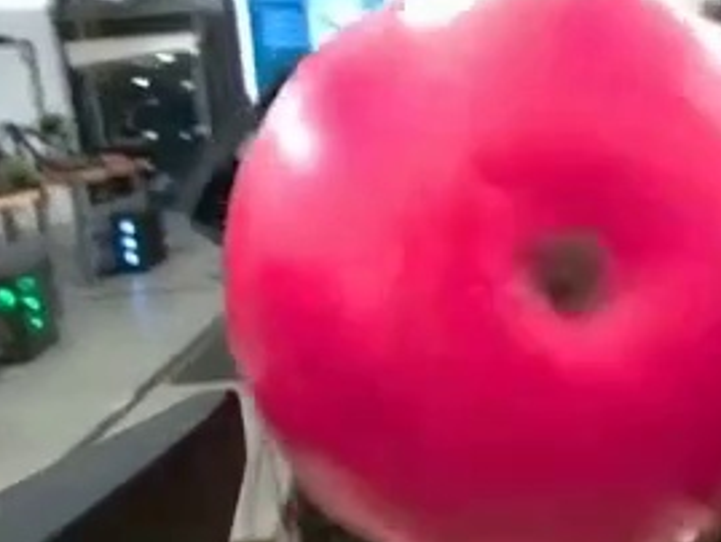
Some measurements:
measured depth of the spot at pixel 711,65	87 millimetres
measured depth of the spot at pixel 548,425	80 millimetres
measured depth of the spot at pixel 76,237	6038 millimetres
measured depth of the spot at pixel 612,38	87 millimetres
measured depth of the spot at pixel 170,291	5956 millimetres
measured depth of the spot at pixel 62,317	5638 millimetres
